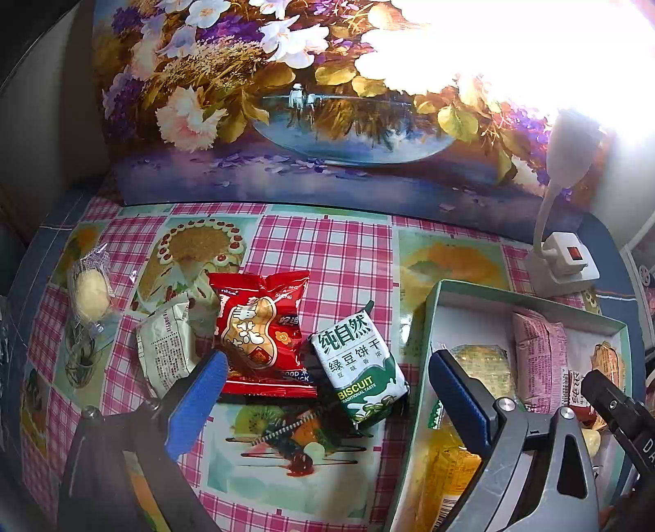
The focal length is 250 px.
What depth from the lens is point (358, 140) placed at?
18.3 centimetres

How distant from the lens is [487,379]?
4.96 inches

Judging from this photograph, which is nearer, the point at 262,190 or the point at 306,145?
the point at 306,145

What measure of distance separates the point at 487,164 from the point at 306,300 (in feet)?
0.651

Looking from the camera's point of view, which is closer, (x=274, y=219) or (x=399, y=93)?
(x=399, y=93)

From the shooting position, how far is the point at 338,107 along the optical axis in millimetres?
165

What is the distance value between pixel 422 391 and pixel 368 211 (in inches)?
6.63

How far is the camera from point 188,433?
65 mm

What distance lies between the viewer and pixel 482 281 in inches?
7.70

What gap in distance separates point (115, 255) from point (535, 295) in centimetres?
46.5

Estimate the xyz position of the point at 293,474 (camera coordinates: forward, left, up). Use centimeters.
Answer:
(13.0, 2.2, -13.0)

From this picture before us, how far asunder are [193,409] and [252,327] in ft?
0.237

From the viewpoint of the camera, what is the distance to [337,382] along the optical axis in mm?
139

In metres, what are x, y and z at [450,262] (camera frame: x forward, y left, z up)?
(0.205, -0.111, 0.016)

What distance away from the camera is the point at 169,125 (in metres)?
0.182

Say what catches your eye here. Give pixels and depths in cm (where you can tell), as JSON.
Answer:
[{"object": "shallow green-edged box", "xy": [528, 295]}, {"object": "flower painting", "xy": [286, 102], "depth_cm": 16.6}, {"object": "pale printed packet", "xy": [168, 348], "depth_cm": 15.5}, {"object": "clear-wrapped round pastry", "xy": [91, 293]}, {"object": "red peanut packet", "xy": [262, 335], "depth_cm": 14.3}, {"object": "checked desk", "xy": [327, 254], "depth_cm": 21.0}]

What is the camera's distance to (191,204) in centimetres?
25.2

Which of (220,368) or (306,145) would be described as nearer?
(220,368)
